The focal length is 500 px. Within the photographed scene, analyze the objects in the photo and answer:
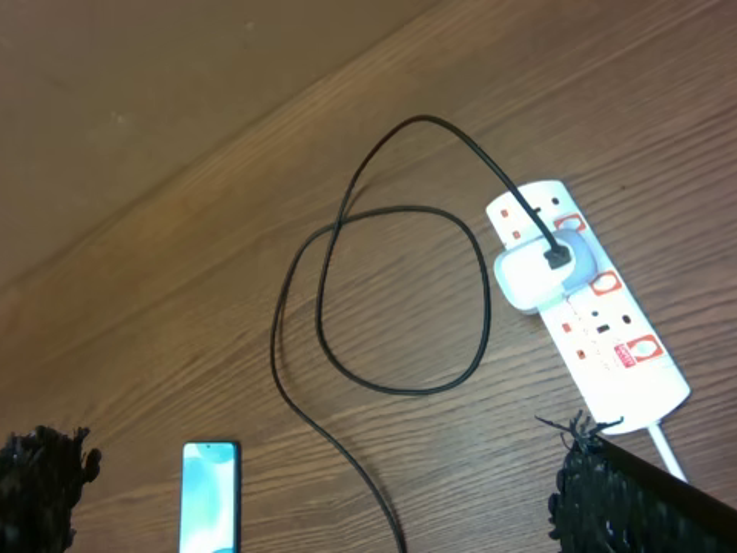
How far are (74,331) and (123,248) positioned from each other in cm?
13.9

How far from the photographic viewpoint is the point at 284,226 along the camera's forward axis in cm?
56.7

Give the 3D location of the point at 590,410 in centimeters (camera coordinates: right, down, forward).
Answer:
(17.2, 10.5, 40.3)

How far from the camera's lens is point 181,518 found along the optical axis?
0.517m

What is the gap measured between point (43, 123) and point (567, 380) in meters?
0.597

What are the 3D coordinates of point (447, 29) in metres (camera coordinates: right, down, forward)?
(0.085, -0.267, 0.545)

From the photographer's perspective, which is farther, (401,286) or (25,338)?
(25,338)

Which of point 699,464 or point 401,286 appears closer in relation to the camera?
point 699,464

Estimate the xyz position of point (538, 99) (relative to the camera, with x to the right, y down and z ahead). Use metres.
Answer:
(0.159, -0.168, 0.483)

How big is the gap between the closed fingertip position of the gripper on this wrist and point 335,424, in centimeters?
40.4

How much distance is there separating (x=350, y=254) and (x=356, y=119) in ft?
0.526

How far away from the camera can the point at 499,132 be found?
0.490 metres

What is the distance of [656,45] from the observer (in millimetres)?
452

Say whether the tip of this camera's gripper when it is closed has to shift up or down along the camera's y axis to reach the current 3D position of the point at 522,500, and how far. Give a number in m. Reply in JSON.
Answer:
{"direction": "down", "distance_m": 0.143}

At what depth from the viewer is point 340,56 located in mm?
581

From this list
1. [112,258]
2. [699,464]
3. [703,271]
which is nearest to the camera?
[699,464]

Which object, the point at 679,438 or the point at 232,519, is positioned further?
the point at 232,519

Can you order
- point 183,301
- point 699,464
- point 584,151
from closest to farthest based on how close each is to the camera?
point 699,464 → point 584,151 → point 183,301

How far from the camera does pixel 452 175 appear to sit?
0.499m

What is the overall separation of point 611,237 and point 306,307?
0.292m

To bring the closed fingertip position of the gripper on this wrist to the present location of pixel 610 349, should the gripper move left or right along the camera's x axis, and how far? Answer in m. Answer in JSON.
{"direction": "right", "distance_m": 0.186}

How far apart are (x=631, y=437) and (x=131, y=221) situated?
63.9cm

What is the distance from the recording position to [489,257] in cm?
46.5

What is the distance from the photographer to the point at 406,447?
0.451 m

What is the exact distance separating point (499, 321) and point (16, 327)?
28.53 inches

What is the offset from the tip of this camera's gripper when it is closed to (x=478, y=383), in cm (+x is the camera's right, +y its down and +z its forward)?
(10.3, 5.8, 34.7)

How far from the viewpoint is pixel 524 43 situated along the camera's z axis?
504mm
